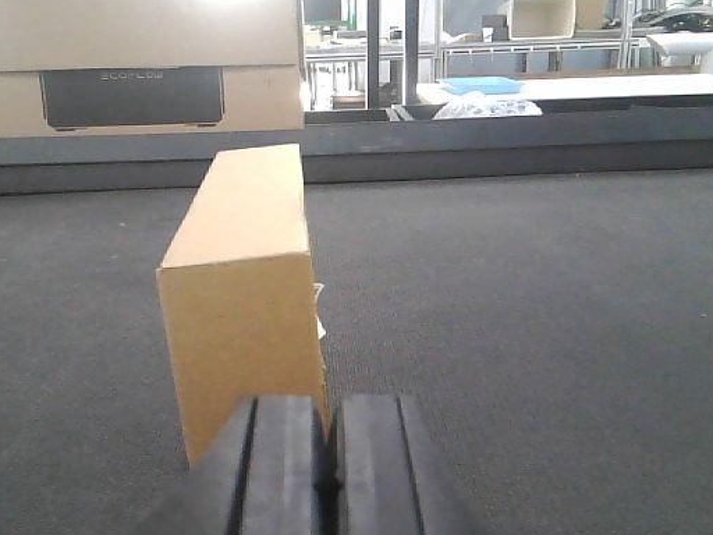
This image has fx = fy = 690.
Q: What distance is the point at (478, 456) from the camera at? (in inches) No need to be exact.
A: 15
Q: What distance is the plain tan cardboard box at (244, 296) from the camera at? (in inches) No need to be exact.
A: 10
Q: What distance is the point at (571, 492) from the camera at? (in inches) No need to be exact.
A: 14
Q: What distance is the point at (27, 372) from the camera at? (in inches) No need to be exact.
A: 19
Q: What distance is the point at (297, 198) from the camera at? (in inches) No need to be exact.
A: 13
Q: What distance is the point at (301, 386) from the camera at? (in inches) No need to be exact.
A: 10
